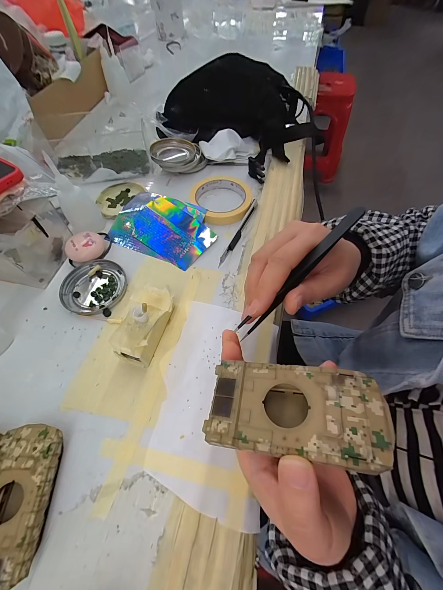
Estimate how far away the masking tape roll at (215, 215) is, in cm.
38.3
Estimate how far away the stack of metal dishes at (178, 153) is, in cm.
43.2
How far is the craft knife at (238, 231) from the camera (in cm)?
35.1
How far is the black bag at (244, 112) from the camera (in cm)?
45.8
